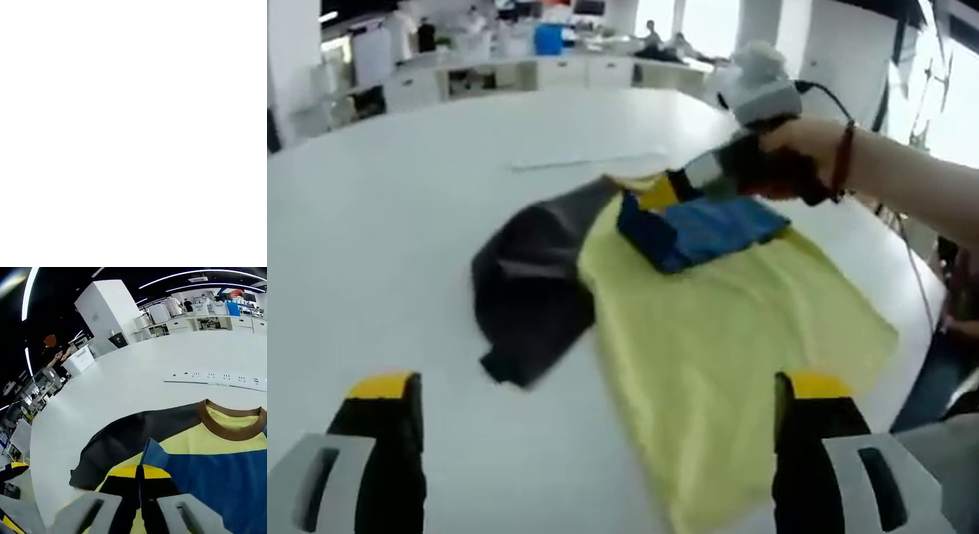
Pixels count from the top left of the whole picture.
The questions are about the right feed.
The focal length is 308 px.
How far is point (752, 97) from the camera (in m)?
0.200
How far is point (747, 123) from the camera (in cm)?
21.2
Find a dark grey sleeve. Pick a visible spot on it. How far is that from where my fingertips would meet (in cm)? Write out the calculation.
Where the fingertips would meet: at (590, 365), depth ≈ 12.4 cm
Dark grey sleeve: at (533, 289), depth ≈ 26.6 cm
Ahead = object depth - fingertip depth = 26.6 - 12.4 = 14.2 cm
Right of the fingertips ≈ -5.3 cm
Down from the fingertips ≈ -1.2 cm
Straight-line distance = √(ahead² + right² + down²) = √(14.2² + (-5.3)² + (-1.2)²) = 15.2 cm
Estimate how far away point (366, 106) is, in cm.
233.1
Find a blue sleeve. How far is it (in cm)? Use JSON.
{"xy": [700, 227], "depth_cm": 37.4}
